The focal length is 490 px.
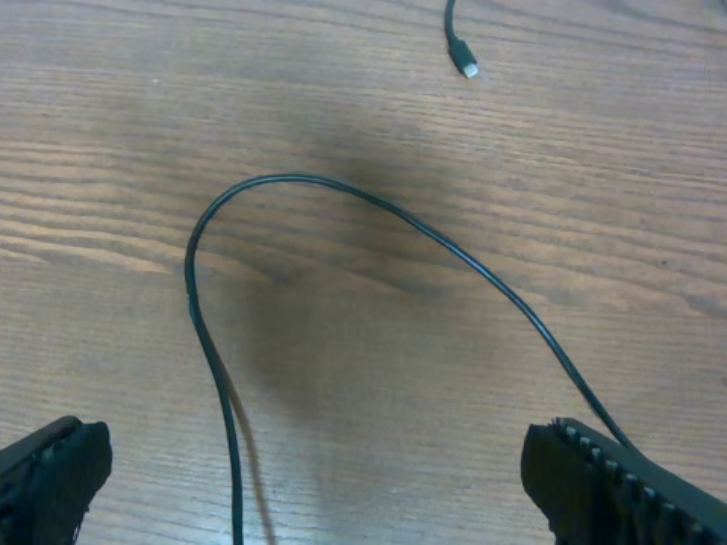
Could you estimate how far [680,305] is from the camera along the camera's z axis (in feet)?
0.984

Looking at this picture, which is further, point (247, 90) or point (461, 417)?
point (247, 90)

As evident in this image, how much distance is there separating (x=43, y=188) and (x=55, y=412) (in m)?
0.139

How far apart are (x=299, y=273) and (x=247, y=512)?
0.130m

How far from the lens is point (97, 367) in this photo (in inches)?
10.20

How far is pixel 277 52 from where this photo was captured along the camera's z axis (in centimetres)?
33.8

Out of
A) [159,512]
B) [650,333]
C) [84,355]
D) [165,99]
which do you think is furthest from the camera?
[165,99]

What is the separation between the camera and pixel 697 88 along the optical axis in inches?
13.94

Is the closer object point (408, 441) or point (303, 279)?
point (408, 441)

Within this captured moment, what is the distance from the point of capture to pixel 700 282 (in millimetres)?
306

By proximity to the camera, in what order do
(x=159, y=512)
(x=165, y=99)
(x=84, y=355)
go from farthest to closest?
(x=165, y=99) > (x=84, y=355) > (x=159, y=512)

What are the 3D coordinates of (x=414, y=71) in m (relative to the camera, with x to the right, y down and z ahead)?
(0.034, -0.138, 0.341)

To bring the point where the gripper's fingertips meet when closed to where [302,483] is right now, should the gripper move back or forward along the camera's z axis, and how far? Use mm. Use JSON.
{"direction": "forward", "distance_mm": 155}

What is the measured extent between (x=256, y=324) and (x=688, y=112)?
12.48 inches

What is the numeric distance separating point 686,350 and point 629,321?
3.4cm

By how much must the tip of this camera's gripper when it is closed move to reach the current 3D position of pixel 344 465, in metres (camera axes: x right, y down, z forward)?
(-0.001, 0.066, 0.160)

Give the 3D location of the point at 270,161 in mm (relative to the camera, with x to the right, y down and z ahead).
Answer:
(-60, -71, 310)

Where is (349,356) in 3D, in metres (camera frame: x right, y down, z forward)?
(-0.009, 0.047, 0.273)

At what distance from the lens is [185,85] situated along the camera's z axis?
1.062 ft

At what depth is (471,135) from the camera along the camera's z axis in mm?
327

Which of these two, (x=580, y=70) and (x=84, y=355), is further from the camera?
(x=580, y=70)

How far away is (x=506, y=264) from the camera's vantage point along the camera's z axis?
0.300m

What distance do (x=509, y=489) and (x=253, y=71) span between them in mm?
300

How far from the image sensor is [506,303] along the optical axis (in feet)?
0.956

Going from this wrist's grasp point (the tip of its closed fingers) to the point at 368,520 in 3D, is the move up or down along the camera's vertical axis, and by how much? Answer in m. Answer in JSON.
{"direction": "down", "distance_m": 0.091}

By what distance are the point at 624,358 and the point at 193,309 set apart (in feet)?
0.802

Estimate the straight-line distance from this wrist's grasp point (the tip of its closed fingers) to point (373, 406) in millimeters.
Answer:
176
